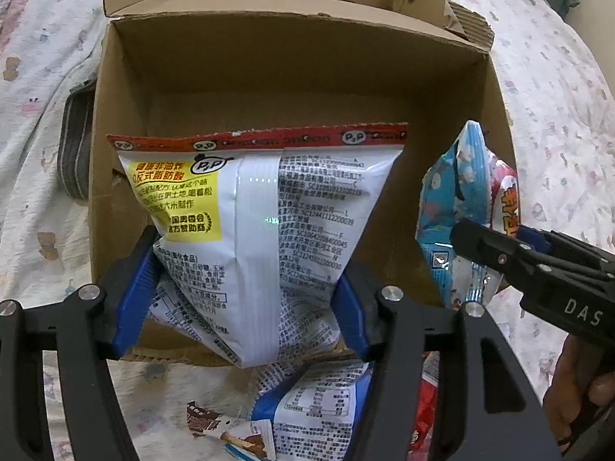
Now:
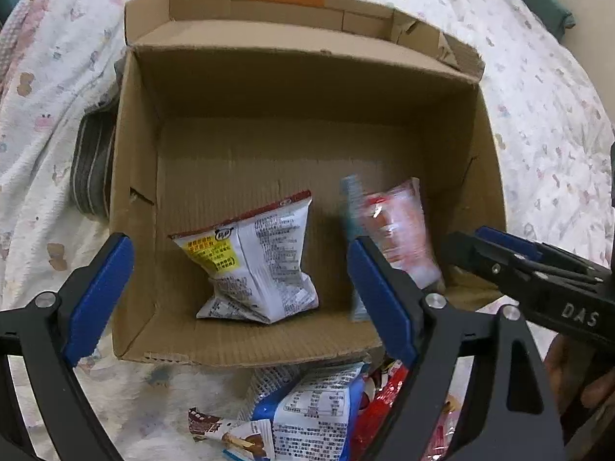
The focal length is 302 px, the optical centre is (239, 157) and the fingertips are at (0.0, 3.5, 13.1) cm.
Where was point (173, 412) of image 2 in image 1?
[171, 407]
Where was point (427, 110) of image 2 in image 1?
[434, 82]
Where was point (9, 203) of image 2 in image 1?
out of view
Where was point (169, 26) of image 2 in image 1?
out of view
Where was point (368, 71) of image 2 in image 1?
[371, 38]
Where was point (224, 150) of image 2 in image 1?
[218, 127]
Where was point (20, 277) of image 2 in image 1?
[11, 269]
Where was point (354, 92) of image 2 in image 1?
[357, 61]
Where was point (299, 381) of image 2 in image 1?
[301, 376]
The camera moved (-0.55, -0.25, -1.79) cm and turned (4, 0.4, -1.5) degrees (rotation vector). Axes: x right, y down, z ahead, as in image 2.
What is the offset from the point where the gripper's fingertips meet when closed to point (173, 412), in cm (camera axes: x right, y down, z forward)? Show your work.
In image 1: (171, 407)
Lens distortion: too large to triangulate
Depth by eye ≈ 16.6 cm
Right of the camera ≈ -5.1 cm
Down from the camera ≈ 19.7 cm
From the fingertips = (right, down, depth) − fingertips = (-5.1, 19.7, 16.6) − (0.0, 3.5, 13.1) = (-5.1, 16.2, 3.5) cm
If I closed now, would that point be between the fingertips? no
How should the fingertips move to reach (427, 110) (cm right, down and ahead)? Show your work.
In image 1: (434, 82)
Lens distortion: too large to triangulate
Depth by eye ≈ 25.0 cm
Right of the camera ≈ 18.4 cm
Down from the camera ≈ -4.6 cm
From the fingertips = (right, down, depth) − fingertips = (18.4, -4.6, 25.0) − (0.0, 3.5, 13.1) = (18.4, -8.1, 11.9) cm
If I closed now, would that point be between the fingertips? no
